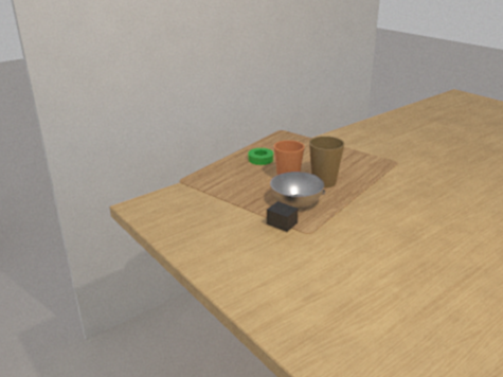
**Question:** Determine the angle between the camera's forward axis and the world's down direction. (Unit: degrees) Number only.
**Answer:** 62

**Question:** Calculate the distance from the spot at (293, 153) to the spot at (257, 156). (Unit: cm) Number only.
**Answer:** 15.5

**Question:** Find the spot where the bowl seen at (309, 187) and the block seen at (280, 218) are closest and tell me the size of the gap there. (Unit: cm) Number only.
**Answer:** 1.3

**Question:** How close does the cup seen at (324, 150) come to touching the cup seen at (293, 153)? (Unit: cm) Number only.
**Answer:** 1.0

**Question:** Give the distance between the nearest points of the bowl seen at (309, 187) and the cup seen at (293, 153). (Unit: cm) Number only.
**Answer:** 1.7

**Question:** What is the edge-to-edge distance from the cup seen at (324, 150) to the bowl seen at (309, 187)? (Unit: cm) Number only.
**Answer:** 2.7

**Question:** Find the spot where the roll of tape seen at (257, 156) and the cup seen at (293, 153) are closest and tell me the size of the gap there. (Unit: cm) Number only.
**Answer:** 6.7

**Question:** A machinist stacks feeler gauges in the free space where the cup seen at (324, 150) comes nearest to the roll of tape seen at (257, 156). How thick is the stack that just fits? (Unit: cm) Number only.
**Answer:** 12.1

